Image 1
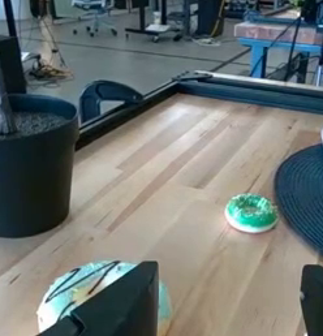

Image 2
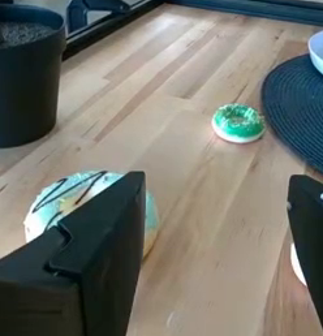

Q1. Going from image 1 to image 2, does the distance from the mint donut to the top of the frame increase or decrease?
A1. decrease

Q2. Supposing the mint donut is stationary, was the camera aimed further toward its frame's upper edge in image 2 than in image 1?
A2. no

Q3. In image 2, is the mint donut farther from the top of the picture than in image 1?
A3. no

